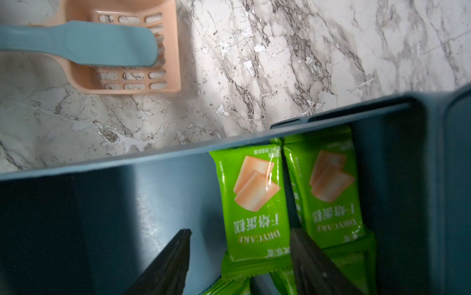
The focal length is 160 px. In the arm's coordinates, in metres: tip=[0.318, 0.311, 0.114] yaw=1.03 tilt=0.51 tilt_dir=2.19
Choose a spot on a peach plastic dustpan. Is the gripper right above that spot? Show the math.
Peach plastic dustpan: at (152, 14)
Going straight down, the gripper lands at: (232, 227)
Gap right in the picture ≈ -0.070 m
Gap up in the picture ≈ 0.177 m
Picture right, in the arm's axes = (cos(yaw), sin(yaw)) = (cos(1.03), sin(1.03)) = (0.515, 0.857)
Picture up, in the arm's axes = (-sin(yaw), cos(yaw)) = (-0.857, 0.515)
Move = gap right * picture right + gap up * picture up = -0.070 * (0.515, 0.857) + 0.177 * (-0.857, 0.515) = (-0.188, 0.031) m
Target = tip + move = (0.318, 0.311) + (-0.188, 0.031) = (0.130, 0.342) m
Length of the move = sqrt((-0.188)^2 + 0.031^2) = 0.191 m
Lined up (within 0.02 m)? 0.191 >= 0.02, so no
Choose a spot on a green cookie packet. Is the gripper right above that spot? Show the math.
Green cookie packet: at (314, 160)
Going straight down, the gripper lands at: (232, 227)
Gap right in the picture ≈ 0.052 m
Gap up in the picture ≈ 0.043 m
Picture right, in the arm's axes = (cos(yaw), sin(yaw)) = (cos(1.03), sin(1.03)) = (0.515, 0.857)
Picture up, in the arm's axes = (-sin(yaw), cos(yaw)) = (-0.857, 0.515)
Move = gap right * picture right + gap up * picture up = 0.052 * (0.515, 0.857) + 0.043 * (-0.857, 0.515) = (-0.010, 0.067) m
Target = tip + move = (0.318, 0.311) + (-0.010, 0.067) = (0.308, 0.378) m
Length of the move = sqrt((-0.010)^2 + 0.067^2) = 0.068 m
Lined up (within 0.02 m)? 0.068 >= 0.02, so no
